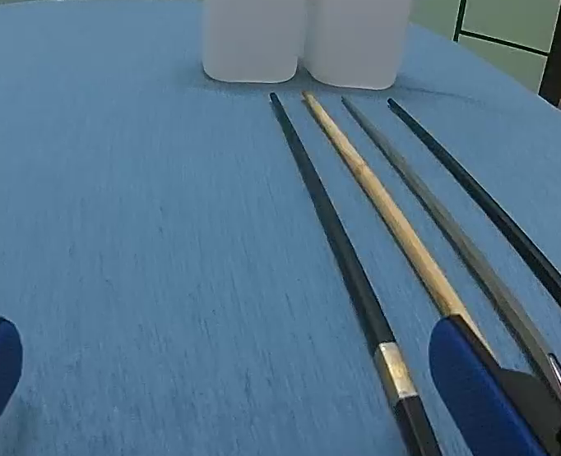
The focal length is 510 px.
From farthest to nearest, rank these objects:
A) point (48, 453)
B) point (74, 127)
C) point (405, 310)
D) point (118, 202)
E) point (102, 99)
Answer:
point (102, 99) > point (74, 127) > point (118, 202) > point (405, 310) > point (48, 453)

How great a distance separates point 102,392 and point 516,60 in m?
1.907

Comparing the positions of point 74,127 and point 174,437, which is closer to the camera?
point 174,437

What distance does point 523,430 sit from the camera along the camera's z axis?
0.244ft

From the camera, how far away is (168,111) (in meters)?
0.275

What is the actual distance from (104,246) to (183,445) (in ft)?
0.276

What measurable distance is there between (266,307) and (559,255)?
13.7 centimetres

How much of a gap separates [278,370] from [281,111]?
0.579ft

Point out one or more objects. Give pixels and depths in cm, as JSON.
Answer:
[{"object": "blue tablecloth", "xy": [59, 222], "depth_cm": 18.1}, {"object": "white two-cup holder", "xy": [257, 0], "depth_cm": 29.6}]

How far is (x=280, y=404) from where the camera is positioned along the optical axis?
0.429ft

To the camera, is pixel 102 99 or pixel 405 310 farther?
pixel 102 99

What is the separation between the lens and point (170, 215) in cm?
19.4

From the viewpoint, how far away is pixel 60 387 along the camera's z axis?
0.124 meters

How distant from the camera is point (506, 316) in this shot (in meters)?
0.163

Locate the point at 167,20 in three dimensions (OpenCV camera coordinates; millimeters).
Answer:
(-108, -201, 454)

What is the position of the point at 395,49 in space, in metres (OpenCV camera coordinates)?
(0.083, -0.123, 0.335)

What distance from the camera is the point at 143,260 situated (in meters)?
0.171

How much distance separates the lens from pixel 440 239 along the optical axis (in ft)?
0.655
